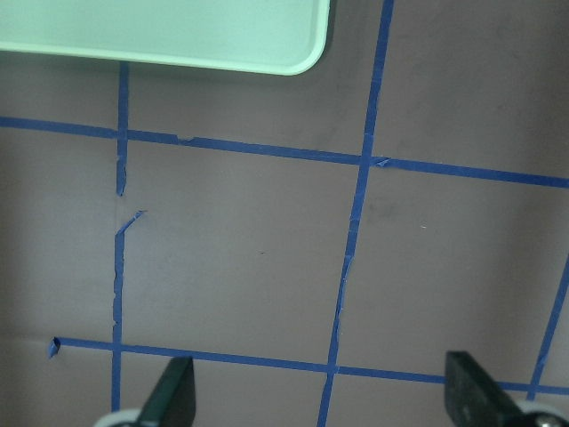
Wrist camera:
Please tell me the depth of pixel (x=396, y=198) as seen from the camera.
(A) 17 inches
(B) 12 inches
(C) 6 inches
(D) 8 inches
A
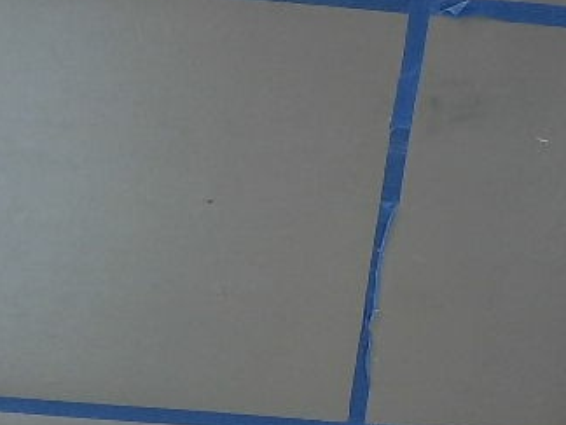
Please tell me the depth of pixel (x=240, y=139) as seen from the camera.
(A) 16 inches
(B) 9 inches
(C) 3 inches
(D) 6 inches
A
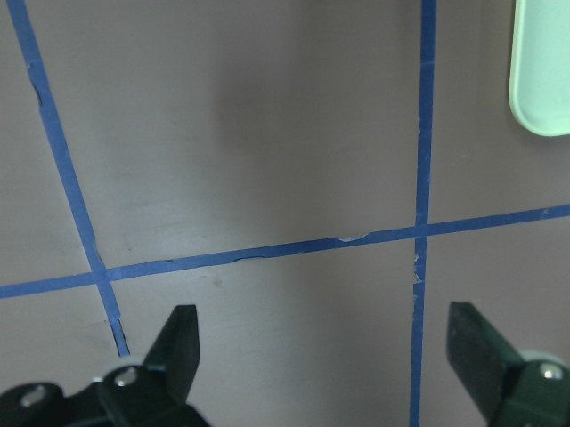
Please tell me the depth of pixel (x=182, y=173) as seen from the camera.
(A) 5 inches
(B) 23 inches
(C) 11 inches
C
